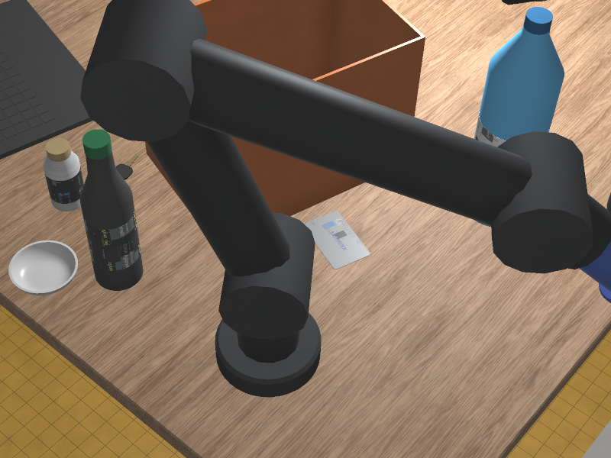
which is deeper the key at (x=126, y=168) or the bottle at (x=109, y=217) key
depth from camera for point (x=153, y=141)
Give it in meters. 0.93
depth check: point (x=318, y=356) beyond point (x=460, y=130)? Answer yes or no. No
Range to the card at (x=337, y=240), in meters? 1.37
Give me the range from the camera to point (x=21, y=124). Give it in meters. 1.47
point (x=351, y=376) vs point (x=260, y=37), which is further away point (x=260, y=37)
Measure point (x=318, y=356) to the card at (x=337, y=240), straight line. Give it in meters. 0.20
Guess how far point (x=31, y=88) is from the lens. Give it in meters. 1.52
